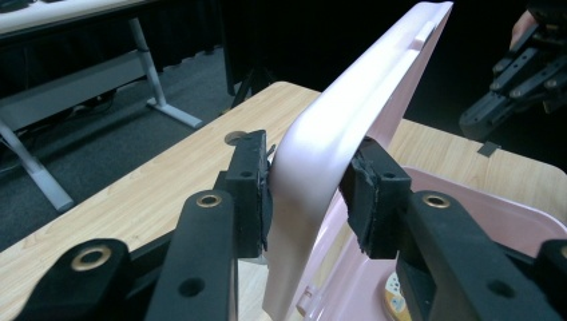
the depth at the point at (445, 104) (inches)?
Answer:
Approximately 38.4 in.
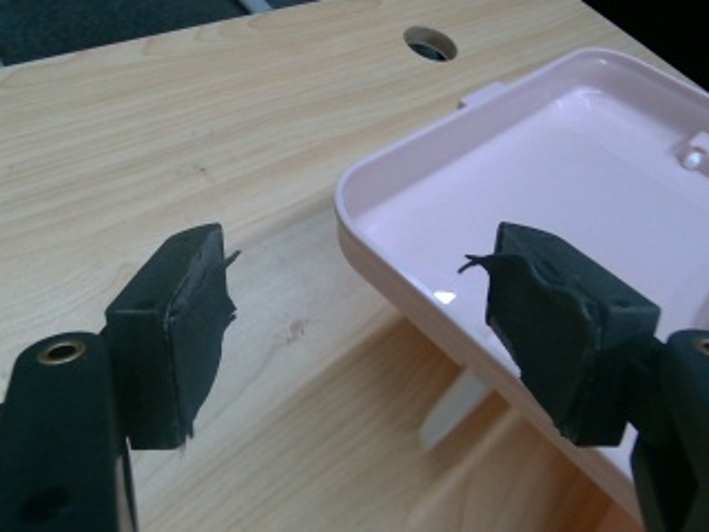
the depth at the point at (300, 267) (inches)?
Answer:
Approximately 10.4 in.
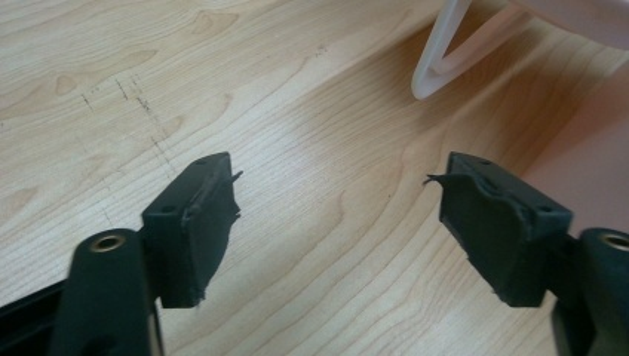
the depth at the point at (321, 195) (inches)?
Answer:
Approximately 7.3 in.
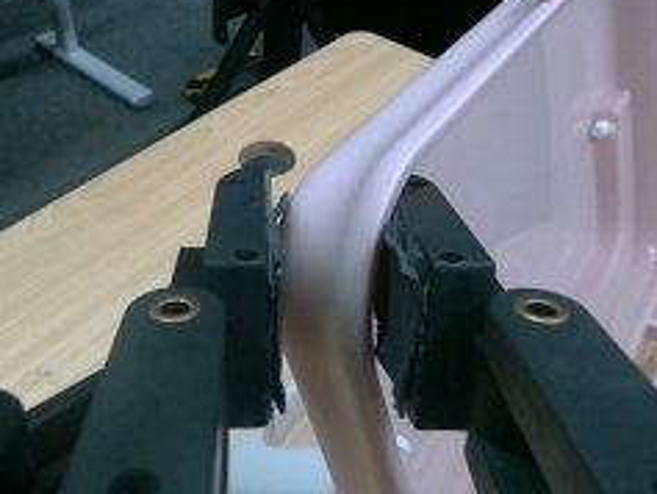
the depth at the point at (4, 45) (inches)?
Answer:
Approximately 67.4 in.
